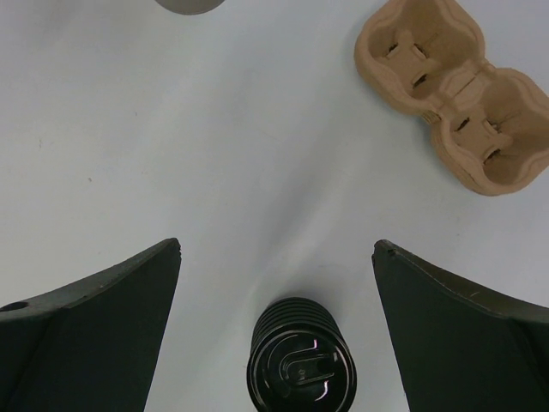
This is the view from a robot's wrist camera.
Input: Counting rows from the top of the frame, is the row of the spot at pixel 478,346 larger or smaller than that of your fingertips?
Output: Larger.
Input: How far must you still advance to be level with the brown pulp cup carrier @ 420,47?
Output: 267 mm.
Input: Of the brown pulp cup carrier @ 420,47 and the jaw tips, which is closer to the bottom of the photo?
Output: The jaw tips.
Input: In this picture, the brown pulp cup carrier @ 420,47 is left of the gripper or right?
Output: Right.
